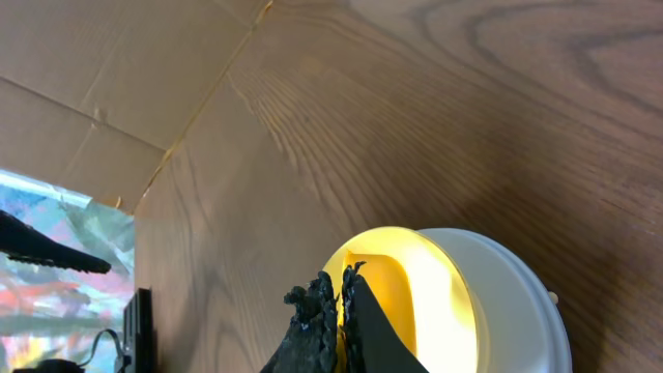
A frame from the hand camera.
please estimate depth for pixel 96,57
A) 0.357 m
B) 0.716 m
B) 0.716 m
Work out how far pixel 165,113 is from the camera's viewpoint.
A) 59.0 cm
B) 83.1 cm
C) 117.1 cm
B) 83.1 cm
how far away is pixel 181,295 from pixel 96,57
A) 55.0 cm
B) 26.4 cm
A) 55.0 cm
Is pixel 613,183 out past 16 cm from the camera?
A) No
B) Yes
B) Yes
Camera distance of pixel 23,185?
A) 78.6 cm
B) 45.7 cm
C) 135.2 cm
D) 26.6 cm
A) 78.6 cm
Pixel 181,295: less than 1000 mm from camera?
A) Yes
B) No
A) Yes
